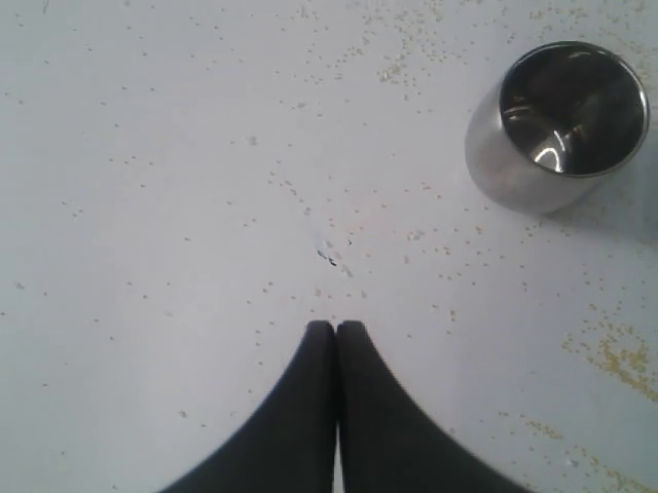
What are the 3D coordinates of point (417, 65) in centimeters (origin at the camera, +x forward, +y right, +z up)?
(32.4, 5.8, 10.1)

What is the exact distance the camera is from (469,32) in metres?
0.326

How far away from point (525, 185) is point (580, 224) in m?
0.078

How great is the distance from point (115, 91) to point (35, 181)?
7.5 centimetres

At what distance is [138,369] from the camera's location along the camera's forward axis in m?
0.291

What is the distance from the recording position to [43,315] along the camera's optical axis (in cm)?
30.0

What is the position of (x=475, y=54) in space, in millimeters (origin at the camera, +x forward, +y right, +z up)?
(323, 94, 107)

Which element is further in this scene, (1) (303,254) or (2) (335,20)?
(2) (335,20)

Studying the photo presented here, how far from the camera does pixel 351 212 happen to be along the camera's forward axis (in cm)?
30.5

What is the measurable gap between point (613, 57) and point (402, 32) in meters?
0.134

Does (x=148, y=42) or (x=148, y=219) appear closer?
(x=148, y=219)

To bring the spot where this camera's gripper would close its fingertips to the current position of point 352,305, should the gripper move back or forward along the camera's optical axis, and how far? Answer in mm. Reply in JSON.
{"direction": "forward", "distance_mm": 174}

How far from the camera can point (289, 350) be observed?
28.9 centimetres

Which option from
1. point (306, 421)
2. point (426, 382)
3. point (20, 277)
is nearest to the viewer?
point (306, 421)

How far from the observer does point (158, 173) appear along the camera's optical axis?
0.316 metres

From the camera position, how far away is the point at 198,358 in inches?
11.44

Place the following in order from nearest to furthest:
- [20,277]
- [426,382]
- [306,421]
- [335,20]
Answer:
[306,421] < [426,382] < [20,277] < [335,20]

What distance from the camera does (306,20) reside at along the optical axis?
334mm

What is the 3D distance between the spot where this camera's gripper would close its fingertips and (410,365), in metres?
0.177

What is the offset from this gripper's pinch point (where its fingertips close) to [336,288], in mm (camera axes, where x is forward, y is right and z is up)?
(176, 4, -6)

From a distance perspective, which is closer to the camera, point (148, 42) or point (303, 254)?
point (303, 254)

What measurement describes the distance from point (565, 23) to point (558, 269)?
15.8 centimetres

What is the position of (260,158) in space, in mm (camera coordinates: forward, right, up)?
(315, -42, 41)

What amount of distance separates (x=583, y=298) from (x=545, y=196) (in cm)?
7.9

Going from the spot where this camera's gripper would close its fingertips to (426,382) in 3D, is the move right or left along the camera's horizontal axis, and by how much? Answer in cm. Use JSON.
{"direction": "right", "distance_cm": 5.3}

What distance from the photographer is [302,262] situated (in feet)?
0.984

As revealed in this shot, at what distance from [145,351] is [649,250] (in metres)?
0.294
